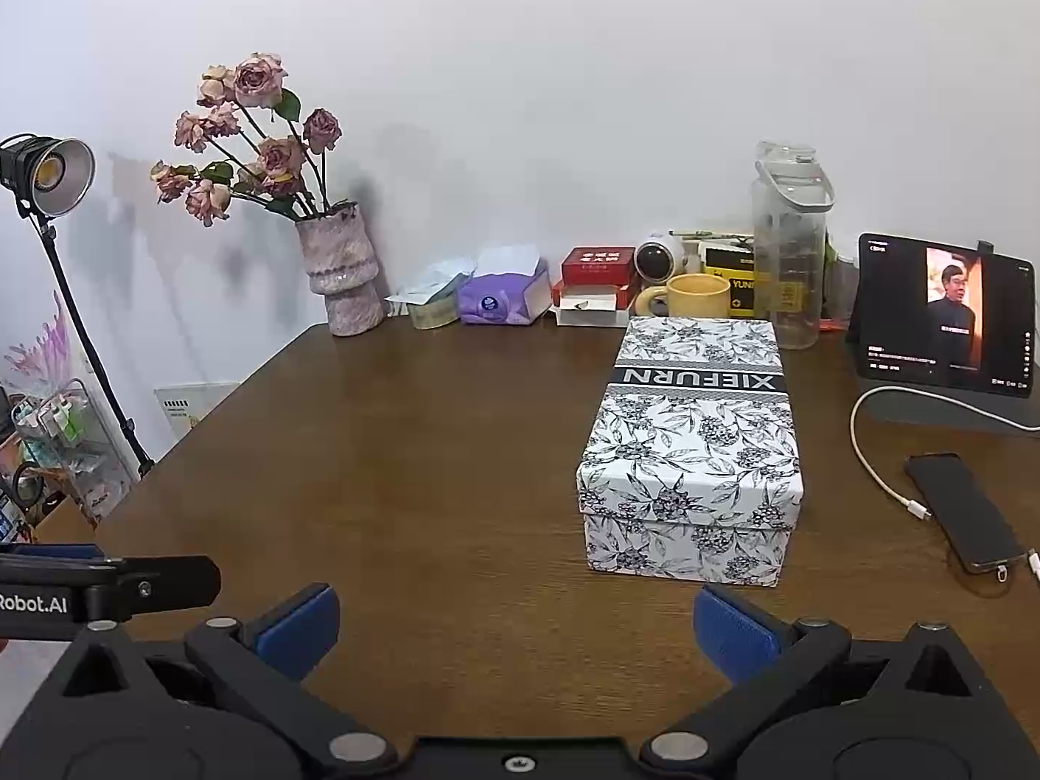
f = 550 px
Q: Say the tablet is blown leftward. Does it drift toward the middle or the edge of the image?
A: the middle
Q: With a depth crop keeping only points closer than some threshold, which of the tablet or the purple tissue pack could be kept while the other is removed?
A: the tablet
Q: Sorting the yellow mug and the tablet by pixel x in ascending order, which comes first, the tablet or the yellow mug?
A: the yellow mug
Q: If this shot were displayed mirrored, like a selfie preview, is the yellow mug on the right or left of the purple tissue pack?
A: left
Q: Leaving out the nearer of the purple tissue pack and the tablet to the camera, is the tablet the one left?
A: no
